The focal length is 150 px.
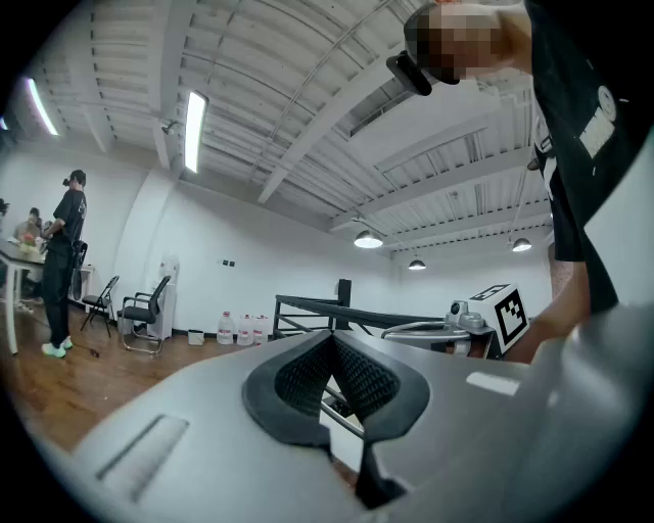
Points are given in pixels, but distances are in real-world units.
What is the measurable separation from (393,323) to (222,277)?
2.547 m

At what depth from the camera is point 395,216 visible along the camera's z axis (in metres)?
3.383

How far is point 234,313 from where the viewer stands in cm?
226.2

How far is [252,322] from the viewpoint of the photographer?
228.3 cm

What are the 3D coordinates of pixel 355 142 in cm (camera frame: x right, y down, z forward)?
(29.0, -127.0, 144.7)

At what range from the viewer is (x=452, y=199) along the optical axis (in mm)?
2480

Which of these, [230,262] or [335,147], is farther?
[230,262]

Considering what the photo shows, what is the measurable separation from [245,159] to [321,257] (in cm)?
243.6

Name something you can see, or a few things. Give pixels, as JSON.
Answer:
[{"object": "ribbed ceiling", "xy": [307, 82]}]

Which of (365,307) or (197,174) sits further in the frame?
(365,307)

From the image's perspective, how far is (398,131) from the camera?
1.199m

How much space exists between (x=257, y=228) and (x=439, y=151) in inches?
122.63

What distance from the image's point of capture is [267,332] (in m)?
2.444

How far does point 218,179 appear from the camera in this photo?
2.148 m

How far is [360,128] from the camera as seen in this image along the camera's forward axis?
1396 millimetres

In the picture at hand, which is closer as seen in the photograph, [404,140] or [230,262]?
[404,140]

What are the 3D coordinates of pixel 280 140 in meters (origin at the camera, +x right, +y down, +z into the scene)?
(-0.626, -1.542, 1.682)

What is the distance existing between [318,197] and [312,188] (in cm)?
29.1
